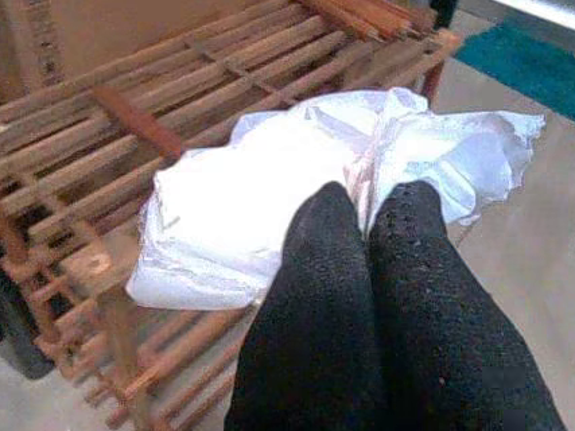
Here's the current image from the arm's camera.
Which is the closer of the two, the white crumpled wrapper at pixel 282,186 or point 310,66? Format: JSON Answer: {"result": "white crumpled wrapper at pixel 282,186"}
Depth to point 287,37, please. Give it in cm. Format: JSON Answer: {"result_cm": 69.7}
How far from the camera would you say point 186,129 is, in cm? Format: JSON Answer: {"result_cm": 58.7}
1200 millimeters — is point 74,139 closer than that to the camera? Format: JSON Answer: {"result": true}
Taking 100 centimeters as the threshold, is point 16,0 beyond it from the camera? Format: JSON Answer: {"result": false}
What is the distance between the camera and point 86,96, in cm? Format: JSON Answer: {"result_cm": 57.5}
